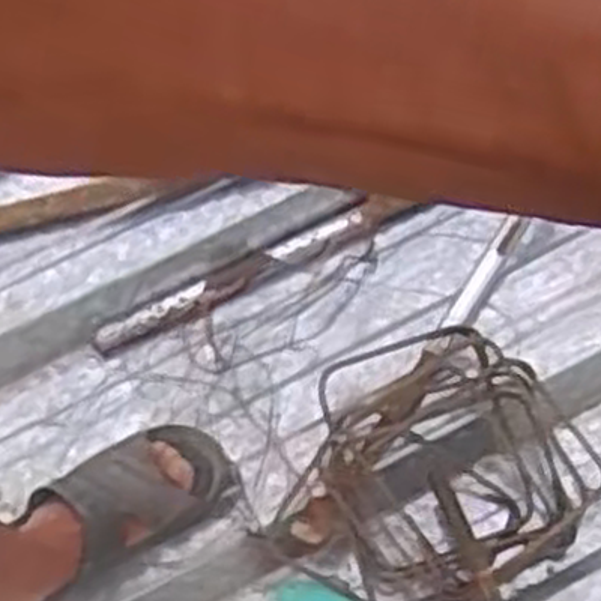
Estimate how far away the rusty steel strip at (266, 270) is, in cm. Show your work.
Edge pixels: (92, 347), (400, 201)
True size ≈ 38.1 cm
Apparent size = sqrt((400 - 92)^2 + (347 - 201)^2) = 341 px
Focal length ≈ 1180 px
Depth = focal length * true size / apparent size = 1180 * 38.1 / 341 = 131.8 cm
